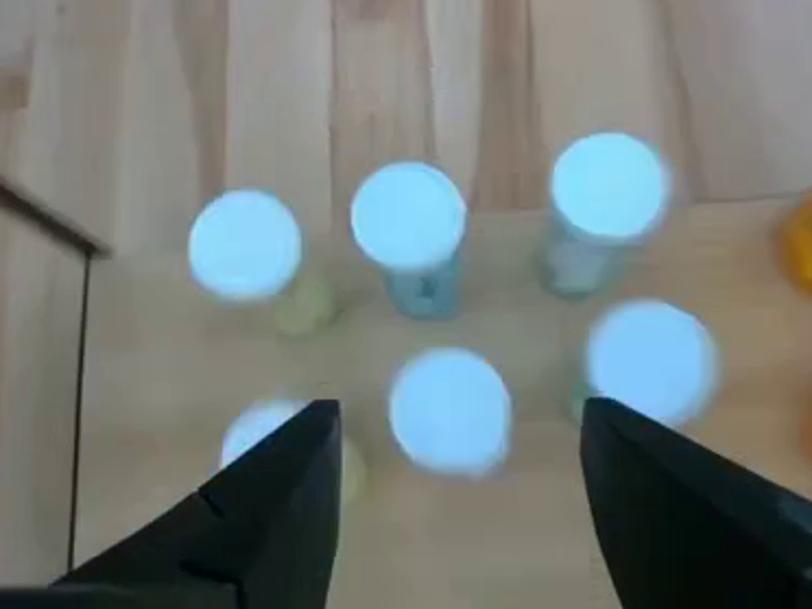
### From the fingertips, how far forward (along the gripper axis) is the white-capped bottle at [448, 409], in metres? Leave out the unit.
0.041

